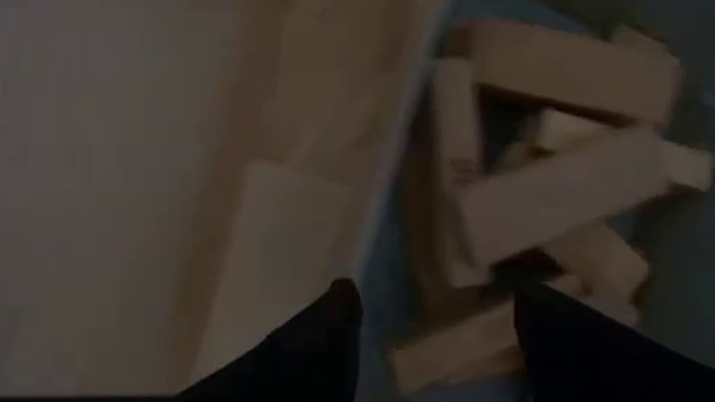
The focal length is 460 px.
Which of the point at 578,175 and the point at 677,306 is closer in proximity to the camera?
the point at 578,175

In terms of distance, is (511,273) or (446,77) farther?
(511,273)

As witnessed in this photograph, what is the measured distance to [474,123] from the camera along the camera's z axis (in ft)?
0.50

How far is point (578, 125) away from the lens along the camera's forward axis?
15.7 cm

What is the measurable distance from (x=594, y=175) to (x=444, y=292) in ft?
0.21

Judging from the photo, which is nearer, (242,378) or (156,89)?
(242,378)

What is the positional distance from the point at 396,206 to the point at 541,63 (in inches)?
2.95

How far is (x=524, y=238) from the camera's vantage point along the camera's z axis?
140 mm

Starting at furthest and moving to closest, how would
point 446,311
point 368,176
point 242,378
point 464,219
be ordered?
point 368,176, point 446,311, point 464,219, point 242,378

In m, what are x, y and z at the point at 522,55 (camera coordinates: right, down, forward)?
(0.057, -0.051, 0.158)

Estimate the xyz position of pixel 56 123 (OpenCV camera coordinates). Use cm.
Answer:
(-10.7, -2.7, 17.7)

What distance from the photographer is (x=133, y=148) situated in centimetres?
18.0

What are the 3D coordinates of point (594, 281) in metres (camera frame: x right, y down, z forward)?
(0.087, 0.029, 0.161)

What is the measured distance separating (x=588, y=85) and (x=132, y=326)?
0.19 metres

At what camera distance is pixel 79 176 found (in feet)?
0.58

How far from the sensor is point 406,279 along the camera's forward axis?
7.43 inches

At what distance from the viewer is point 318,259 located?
0.619 feet

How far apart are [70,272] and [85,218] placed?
21mm

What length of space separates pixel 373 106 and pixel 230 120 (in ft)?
0.18

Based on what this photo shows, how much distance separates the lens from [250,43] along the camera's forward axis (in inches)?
7.29

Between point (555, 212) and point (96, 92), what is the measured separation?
167mm

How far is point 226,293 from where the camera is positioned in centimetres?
18.4

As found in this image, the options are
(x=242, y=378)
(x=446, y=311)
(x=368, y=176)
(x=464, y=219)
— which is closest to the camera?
(x=242, y=378)
